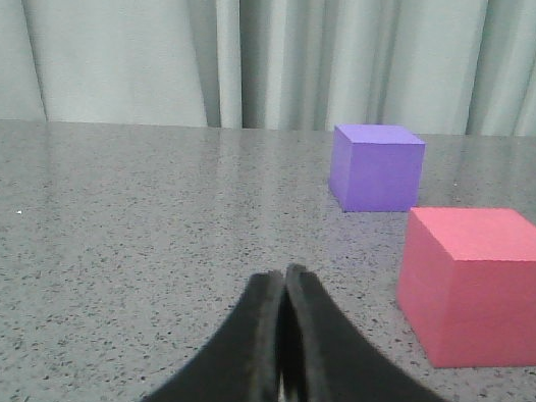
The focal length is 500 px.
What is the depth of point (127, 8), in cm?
59.4
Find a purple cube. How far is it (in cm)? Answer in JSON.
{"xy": [377, 160], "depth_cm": 39.8}
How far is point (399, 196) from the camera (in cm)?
41.3
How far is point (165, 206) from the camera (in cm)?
40.3
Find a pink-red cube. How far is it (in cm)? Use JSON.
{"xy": [483, 291], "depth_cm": 22.7}
